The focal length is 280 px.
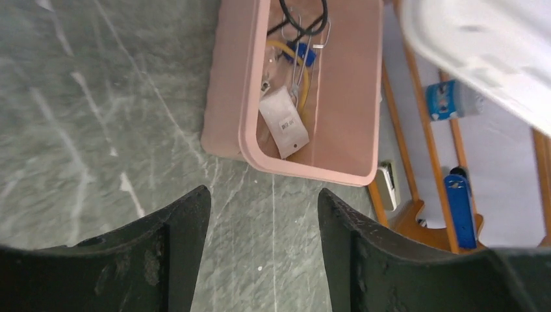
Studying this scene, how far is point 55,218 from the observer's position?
0.269 metres

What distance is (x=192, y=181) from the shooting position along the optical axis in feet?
1.180

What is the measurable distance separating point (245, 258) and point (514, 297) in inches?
15.94

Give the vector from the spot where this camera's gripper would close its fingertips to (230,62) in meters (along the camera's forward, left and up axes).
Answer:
(0.157, 0.042, 0.122)

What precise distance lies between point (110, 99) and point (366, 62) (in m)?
0.336

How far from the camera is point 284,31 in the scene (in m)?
0.464

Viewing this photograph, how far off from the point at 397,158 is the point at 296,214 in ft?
1.135

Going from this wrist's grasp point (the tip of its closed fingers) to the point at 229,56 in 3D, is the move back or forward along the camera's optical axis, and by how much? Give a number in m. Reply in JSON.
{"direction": "forward", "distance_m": 0.163}

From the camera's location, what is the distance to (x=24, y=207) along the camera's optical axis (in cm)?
25.5

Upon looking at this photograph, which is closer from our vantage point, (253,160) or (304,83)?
(253,160)

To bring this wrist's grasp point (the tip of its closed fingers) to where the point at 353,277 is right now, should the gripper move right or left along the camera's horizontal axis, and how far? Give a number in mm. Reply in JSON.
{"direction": "right", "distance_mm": 29}

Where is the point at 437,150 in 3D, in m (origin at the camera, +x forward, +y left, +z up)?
(0.476, -0.278, 0.012)

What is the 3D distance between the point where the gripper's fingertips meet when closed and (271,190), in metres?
0.296

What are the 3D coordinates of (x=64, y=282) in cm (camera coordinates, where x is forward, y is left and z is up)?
(5.0, 3.8, -2.2)

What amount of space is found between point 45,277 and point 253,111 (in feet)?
0.696

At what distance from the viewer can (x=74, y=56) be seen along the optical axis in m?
0.284

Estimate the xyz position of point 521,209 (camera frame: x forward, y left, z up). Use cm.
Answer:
(62.2, -55.3, -11.6)

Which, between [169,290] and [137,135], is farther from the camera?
[137,135]

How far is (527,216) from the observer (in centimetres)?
61.9

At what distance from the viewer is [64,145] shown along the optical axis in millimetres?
276

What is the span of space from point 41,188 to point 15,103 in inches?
3.20

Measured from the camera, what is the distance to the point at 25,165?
0.843 ft

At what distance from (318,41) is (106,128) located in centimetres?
34.7

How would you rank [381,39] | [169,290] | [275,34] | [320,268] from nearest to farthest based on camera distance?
[169,290] < [381,39] < [275,34] < [320,268]

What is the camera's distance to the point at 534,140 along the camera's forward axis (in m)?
0.448

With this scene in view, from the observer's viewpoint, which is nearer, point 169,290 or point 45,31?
point 169,290

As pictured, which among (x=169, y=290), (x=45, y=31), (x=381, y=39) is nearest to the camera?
(x=169, y=290)
